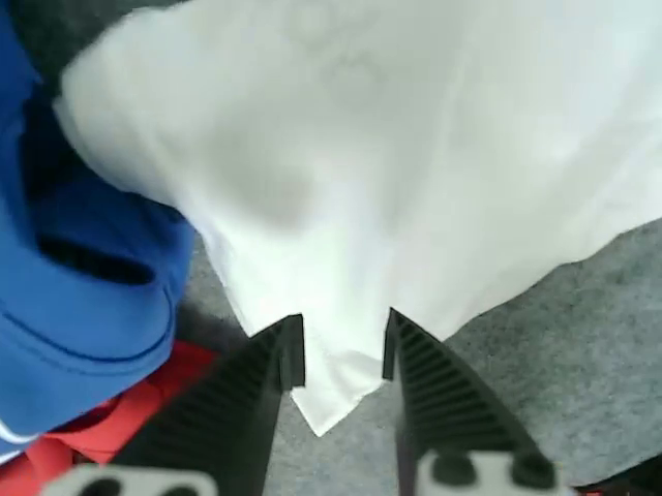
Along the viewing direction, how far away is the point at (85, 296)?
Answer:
96 mm.
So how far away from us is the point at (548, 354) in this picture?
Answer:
205 mm.
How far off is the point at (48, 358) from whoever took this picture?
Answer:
97 mm.
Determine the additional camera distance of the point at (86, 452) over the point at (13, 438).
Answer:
46 mm.
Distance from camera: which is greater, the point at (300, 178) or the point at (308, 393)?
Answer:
The point at (308, 393).
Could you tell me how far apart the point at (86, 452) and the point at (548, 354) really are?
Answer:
185 mm.
